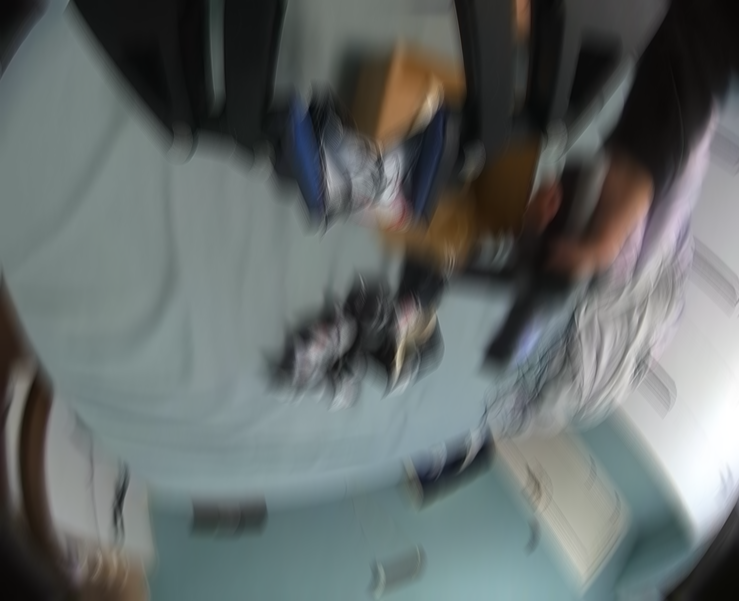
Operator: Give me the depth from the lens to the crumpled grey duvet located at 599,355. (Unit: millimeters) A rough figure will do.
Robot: Approximately 594 millimeters
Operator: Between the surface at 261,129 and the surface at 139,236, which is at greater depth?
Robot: The surface at 139,236
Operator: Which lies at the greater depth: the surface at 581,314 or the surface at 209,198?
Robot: The surface at 581,314
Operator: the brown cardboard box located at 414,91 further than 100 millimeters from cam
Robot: Yes
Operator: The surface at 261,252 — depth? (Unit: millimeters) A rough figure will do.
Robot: Approximately 265 millimeters
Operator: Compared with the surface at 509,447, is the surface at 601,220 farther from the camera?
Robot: No
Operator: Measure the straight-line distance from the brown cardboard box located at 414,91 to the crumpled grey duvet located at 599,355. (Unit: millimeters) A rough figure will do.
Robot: Approximately 805 millimeters
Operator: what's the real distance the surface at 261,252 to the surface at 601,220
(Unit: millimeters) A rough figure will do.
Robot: Approximately 301 millimeters
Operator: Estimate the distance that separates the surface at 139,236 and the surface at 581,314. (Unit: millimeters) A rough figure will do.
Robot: Approximately 886 millimeters
